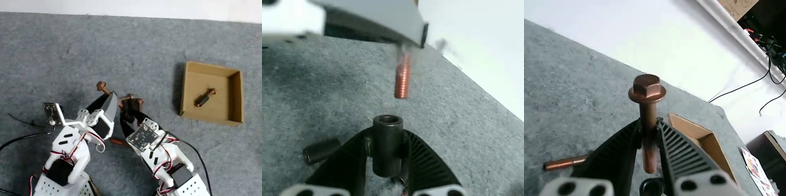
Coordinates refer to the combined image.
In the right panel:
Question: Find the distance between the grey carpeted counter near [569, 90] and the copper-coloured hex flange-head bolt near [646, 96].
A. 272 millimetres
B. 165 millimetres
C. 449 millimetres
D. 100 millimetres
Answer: A.

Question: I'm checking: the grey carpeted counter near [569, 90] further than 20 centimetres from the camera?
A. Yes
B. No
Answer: A.

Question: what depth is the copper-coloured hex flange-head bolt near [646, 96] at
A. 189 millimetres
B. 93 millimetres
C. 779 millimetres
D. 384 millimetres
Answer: B.

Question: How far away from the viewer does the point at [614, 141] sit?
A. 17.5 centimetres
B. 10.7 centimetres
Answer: B.

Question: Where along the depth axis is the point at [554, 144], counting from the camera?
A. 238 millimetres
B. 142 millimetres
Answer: A.

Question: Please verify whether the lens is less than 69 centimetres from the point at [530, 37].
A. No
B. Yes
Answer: B.

